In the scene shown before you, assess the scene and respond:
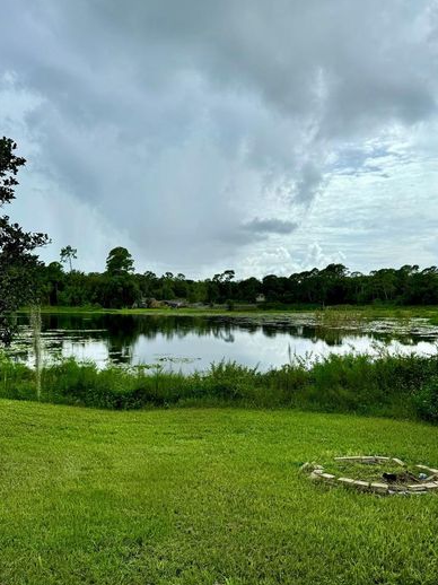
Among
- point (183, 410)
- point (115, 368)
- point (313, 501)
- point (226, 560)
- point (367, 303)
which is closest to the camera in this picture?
point (226, 560)

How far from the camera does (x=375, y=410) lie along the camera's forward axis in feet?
28.6

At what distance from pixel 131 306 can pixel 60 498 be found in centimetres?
6591

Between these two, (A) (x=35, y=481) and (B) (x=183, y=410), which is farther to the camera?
(B) (x=183, y=410)

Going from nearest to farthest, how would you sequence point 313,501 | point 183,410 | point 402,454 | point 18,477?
point 313,501, point 18,477, point 402,454, point 183,410

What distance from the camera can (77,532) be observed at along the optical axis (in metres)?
3.40

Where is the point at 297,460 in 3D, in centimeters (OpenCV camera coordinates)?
(90, 194, 538)

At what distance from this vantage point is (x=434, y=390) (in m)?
8.43

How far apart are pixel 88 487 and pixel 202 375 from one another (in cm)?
627

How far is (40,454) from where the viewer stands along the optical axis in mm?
5684

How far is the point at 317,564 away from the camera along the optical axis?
292cm

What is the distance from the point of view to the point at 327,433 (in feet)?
22.9

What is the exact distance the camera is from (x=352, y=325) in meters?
33.5

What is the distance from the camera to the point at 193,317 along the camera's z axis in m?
51.0

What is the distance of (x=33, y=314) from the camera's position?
10.5 meters

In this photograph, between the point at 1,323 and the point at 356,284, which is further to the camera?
the point at 356,284

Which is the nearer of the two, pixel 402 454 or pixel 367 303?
pixel 402 454

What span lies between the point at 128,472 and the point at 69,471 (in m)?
0.63

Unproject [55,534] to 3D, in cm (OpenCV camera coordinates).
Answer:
(-116, 173, 334)

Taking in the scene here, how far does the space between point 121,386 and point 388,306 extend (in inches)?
1985

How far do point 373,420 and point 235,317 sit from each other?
4195 centimetres

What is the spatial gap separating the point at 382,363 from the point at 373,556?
7308 mm

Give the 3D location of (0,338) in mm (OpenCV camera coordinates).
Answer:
(-2307, 491, 5073)
